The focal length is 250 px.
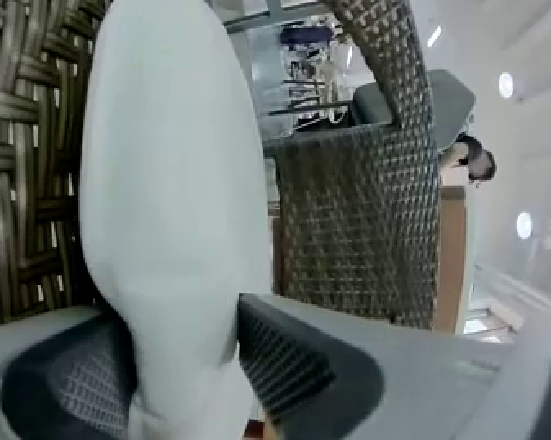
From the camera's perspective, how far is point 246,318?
4.07 inches

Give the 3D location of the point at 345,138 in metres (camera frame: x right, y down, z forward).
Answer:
(0.098, -0.106, 0.330)

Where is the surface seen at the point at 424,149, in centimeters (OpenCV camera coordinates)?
(23.0, -9.6, 36.3)

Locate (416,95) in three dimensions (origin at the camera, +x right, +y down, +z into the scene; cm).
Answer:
(20.0, -15.7, 31.0)

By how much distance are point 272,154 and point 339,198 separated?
0.115 metres

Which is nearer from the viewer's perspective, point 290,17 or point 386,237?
point 386,237

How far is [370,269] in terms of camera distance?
38.5cm

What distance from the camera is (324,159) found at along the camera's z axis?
0.337m

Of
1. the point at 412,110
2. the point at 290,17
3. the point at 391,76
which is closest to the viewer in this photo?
the point at 391,76

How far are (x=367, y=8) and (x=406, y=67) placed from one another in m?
0.107

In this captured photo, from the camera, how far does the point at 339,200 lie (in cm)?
36.0

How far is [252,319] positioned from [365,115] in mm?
1050

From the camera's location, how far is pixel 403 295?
0.394 m

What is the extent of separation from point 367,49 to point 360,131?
10.8cm

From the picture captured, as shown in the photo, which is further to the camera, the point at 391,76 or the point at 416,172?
the point at 416,172

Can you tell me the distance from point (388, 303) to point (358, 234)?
0.121m

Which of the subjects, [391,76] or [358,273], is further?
[358,273]

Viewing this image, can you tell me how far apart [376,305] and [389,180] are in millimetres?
184

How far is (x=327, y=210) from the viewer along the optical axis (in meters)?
0.362

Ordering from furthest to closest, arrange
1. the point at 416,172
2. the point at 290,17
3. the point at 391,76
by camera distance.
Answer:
the point at 290,17
the point at 416,172
the point at 391,76

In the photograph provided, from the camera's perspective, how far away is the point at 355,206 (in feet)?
1.203

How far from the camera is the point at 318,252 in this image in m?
0.372

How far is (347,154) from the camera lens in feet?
1.111
